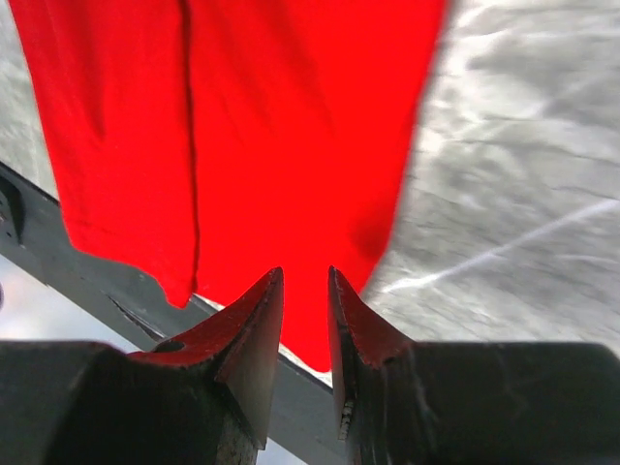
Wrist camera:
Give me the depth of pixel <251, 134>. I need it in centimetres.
16.6 centimetres
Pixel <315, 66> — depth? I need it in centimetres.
13.9 centimetres
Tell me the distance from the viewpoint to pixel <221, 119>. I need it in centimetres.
16.9 centimetres
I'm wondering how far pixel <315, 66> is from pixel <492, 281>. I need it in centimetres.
11.2 centimetres
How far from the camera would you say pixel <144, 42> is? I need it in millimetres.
160 millimetres
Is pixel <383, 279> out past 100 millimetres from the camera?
yep
